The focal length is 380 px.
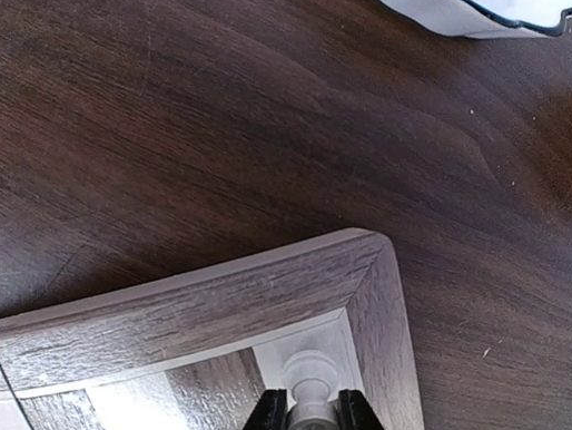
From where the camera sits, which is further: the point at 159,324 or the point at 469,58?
the point at 469,58

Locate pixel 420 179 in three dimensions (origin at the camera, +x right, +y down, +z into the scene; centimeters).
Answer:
(5.6, -1.5, 15.2)

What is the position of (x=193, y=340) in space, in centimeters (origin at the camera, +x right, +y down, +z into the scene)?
(-2.9, 3.9, 11.1)

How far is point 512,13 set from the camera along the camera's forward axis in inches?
5.46

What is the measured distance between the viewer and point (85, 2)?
12.0cm

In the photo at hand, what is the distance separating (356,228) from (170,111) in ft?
0.28

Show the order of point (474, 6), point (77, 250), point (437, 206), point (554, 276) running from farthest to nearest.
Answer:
point (554, 276) → point (437, 206) → point (77, 250) → point (474, 6)

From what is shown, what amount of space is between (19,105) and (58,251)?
0.192ft

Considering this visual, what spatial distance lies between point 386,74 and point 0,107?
0.16 m

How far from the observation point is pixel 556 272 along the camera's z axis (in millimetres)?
175

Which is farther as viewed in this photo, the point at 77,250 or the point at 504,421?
the point at 504,421

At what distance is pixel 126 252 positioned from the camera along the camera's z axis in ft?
0.42

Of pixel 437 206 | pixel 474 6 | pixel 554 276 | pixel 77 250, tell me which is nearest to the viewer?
pixel 474 6

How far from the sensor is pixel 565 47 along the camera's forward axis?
17.1 centimetres

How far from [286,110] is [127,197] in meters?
0.07

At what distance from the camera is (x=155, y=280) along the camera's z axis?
0.434ft

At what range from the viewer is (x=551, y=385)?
18.2 cm

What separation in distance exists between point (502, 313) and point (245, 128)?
0.15 metres

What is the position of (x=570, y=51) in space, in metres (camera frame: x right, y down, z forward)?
(0.176, -0.101, 0.172)

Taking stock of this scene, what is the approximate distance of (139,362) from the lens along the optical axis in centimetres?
10.8

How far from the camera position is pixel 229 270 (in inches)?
4.72

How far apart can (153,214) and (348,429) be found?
0.10 m

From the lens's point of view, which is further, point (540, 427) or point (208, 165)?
point (540, 427)
